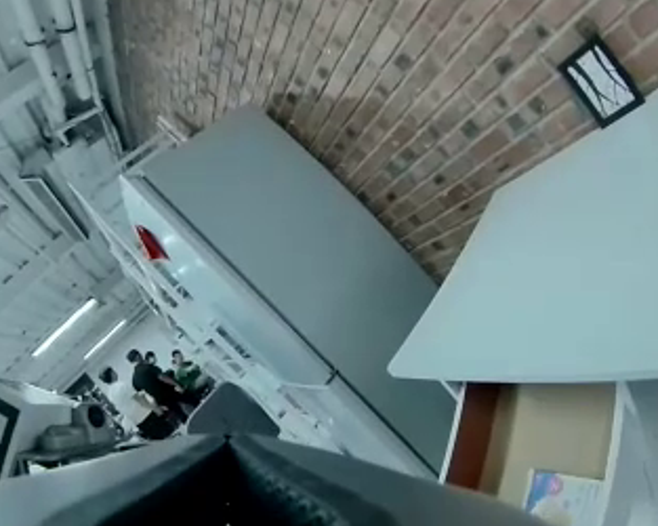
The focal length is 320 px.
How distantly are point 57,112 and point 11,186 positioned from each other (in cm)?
95.6

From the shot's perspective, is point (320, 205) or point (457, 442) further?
point (320, 205)

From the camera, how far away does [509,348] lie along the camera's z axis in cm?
39.3

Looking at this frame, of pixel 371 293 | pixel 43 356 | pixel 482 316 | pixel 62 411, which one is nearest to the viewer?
pixel 62 411

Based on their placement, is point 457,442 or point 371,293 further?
point 371,293

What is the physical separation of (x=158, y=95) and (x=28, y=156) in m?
1.19

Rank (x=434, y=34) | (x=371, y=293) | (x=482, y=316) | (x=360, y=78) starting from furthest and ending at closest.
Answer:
(x=371, y=293) → (x=360, y=78) → (x=434, y=34) → (x=482, y=316)

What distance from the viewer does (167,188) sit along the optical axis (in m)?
0.83

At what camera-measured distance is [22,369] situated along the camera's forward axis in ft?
9.66

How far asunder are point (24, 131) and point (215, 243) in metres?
2.05

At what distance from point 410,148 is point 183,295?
103.1 cm

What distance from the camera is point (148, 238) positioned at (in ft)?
3.13

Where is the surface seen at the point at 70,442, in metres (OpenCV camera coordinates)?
(-0.163, 0.121, 0.144)

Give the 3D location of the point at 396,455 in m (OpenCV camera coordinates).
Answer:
(0.231, 0.578, 0.907)

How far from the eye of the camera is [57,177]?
5.796 ft

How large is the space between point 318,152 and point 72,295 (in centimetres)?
424.2

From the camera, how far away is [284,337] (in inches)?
33.79

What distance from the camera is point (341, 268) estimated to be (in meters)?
1.01

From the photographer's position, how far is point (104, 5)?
3.645 ft

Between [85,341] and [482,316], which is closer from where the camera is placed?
[482,316]

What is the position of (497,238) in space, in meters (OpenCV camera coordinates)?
(0.349, -0.051, 0.660)

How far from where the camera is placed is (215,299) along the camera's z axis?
1.03 metres

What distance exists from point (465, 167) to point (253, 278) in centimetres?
66.9
